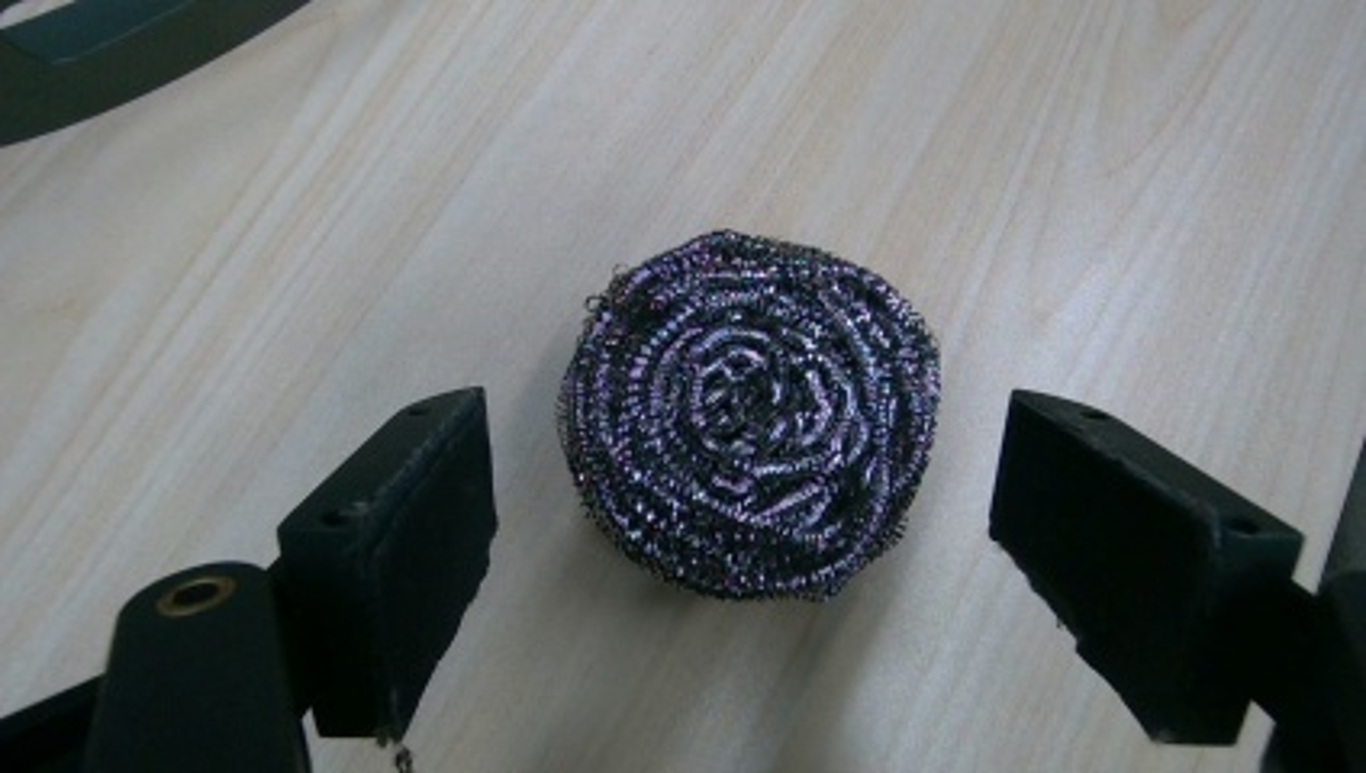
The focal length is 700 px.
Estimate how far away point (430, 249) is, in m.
0.144
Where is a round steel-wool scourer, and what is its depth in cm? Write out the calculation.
Location: (752, 384)
Endpoints: (573, 359), (919, 474)
Apparent size = sqrt((919 - 573)**2 + (474 - 359)**2) = 365 px
True size ~ 5.3 cm
Depth = focal length * true size / apparent size = 700 * 5.3 / 365 = 10.2 cm
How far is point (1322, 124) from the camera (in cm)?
15.9
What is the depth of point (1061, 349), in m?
0.144
